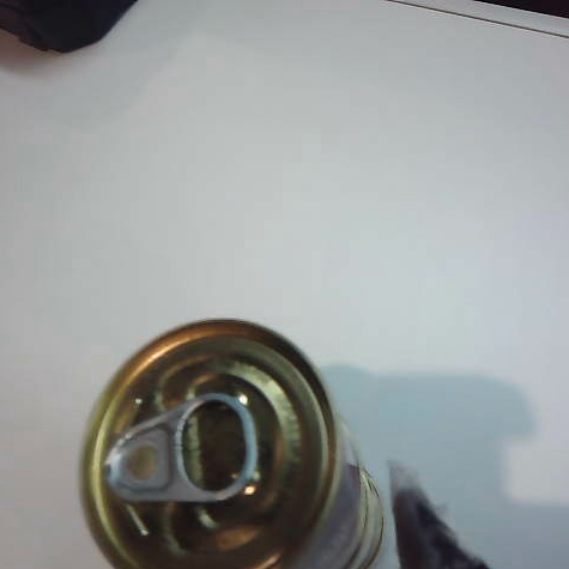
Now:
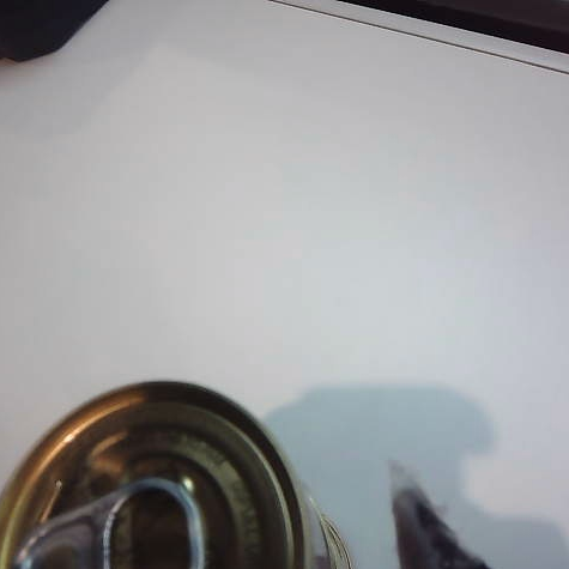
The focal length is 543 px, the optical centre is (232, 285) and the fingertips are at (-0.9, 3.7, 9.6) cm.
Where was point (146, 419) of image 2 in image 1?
[206, 350]
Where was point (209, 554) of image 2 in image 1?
[259, 448]
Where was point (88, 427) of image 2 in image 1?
[163, 356]
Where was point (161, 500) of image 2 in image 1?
[220, 409]
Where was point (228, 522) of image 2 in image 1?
[274, 425]
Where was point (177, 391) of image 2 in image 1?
[233, 327]
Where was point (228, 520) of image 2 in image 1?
[274, 423]
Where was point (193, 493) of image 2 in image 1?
[246, 404]
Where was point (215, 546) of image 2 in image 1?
[264, 443]
